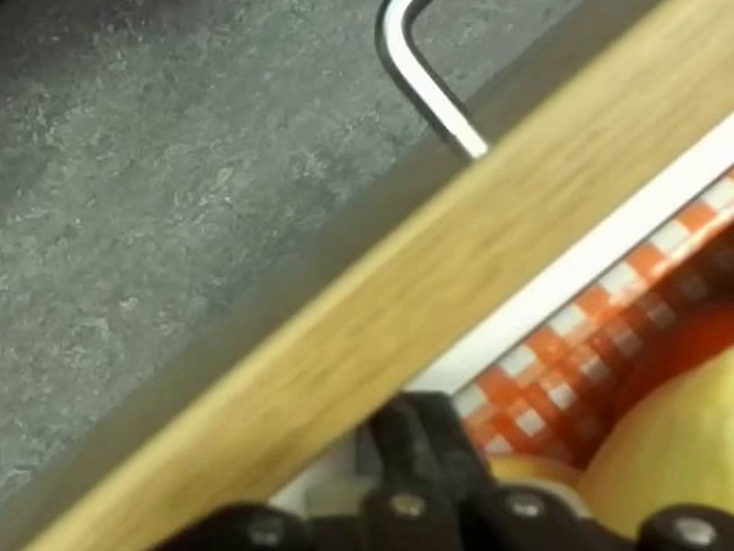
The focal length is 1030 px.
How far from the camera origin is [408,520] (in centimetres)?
12.5

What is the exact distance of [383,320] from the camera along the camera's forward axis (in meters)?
0.15

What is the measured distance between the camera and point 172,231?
0.97 metres

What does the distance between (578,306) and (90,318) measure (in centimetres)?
84.1

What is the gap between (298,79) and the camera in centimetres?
96.2

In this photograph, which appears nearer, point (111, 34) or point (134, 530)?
point (134, 530)

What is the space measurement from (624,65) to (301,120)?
82.7 cm

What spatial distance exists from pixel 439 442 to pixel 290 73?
84.3 centimetres

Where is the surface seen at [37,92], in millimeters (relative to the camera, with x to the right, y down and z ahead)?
(-315, -175, 956)

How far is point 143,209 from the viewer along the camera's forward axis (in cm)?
96.9

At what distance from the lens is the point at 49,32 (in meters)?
0.95

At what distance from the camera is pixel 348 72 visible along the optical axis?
96.3 centimetres

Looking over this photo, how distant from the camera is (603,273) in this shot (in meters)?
0.19

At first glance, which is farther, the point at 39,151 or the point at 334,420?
the point at 39,151

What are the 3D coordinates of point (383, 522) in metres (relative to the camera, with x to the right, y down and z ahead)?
(0.002, 0.030, 0.124)

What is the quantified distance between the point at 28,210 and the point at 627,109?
0.89m

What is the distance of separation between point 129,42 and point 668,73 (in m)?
0.87

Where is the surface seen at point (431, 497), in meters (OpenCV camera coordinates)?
(0.008, 0.028, 0.130)

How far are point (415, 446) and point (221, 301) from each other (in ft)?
2.76

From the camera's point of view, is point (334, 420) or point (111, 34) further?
point (111, 34)

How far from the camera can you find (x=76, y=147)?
962mm
